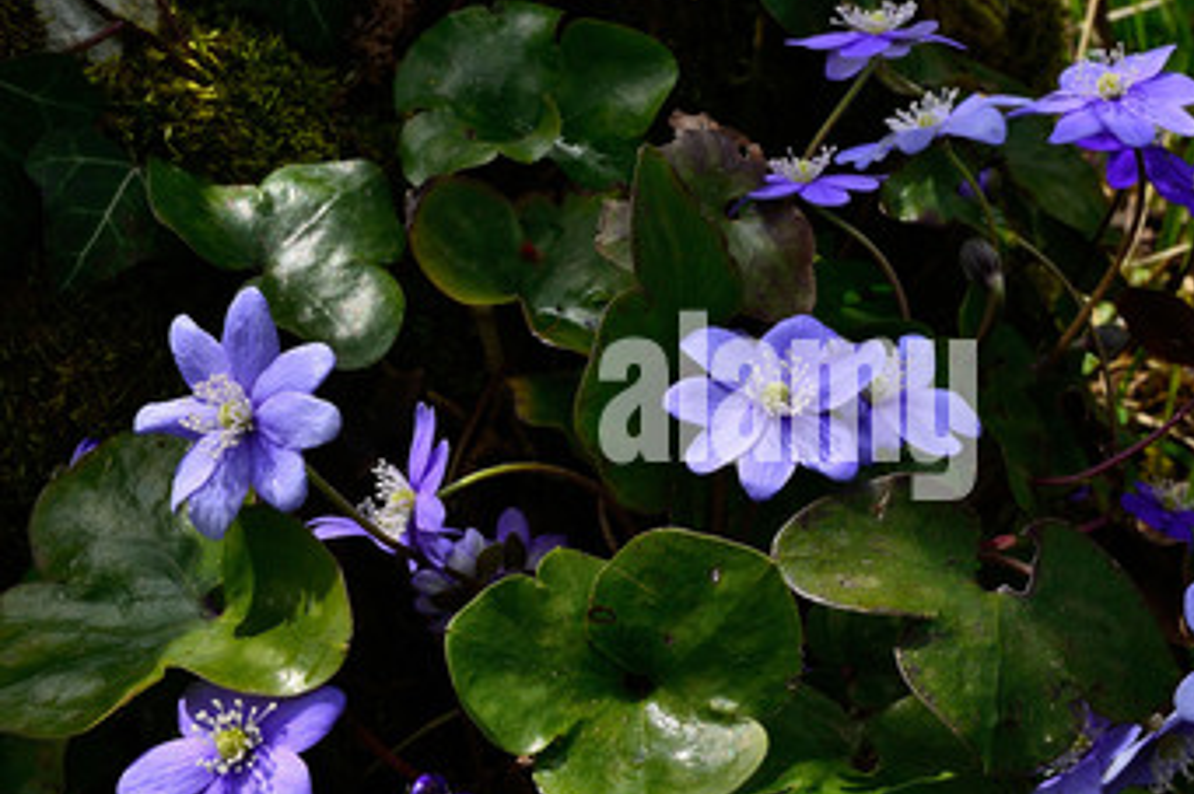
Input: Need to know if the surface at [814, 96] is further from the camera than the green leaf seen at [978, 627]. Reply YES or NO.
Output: YES
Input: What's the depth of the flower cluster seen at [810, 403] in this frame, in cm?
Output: 28 cm or so.
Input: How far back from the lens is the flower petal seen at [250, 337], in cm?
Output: The flower petal seen at [250, 337] sits about 28 cm away.
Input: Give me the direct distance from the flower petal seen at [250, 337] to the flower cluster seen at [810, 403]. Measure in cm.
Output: Around 7 cm, point to point.
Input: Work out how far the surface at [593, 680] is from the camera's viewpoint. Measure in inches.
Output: It's 11 in away.
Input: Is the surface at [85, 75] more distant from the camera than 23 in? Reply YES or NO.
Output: NO
